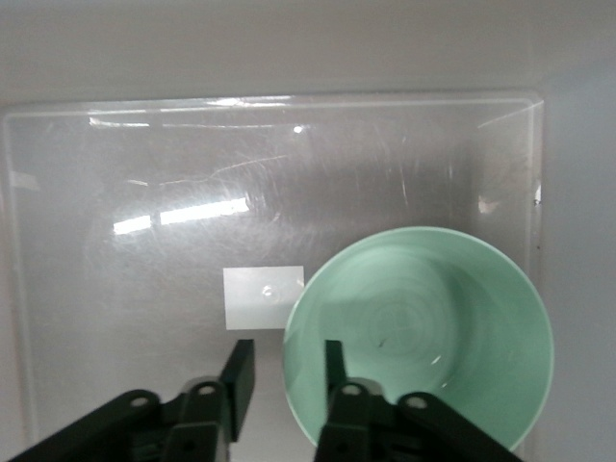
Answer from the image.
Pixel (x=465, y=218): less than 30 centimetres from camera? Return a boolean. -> True
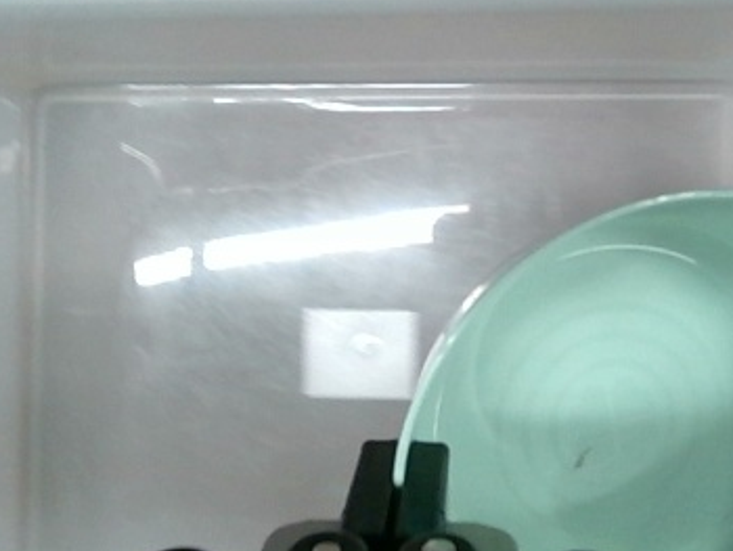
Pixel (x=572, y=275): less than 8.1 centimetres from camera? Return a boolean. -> False
